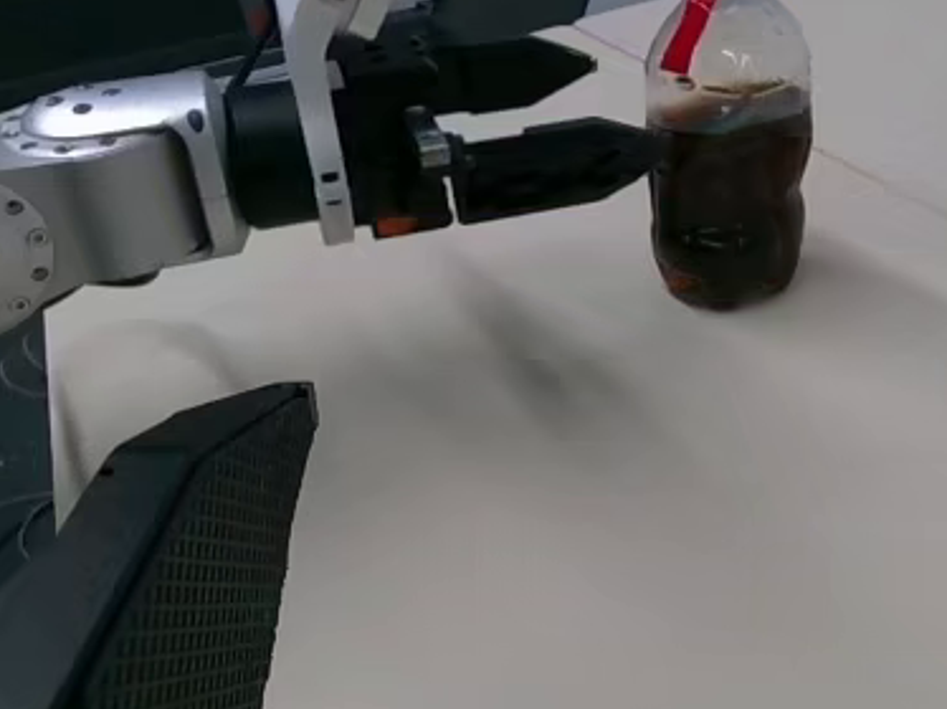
Input: Would the drink at (725,186) make it through a 40 millimeters-wide passage?
Output: No.
Input: How long does the drink at (725,186) measure from end to end, in mm?
Output: I'd guess 88 millimeters.
Input: Give the depth of the bottle at (730,64) relative to the camera. In mm, please.
Output: Roughly 368 millimeters from the viewpoint.
Input: What is the Euclidean distance between the drink at (725,186) and the bottle at (730,64), in mm?
Output: 46 millimeters
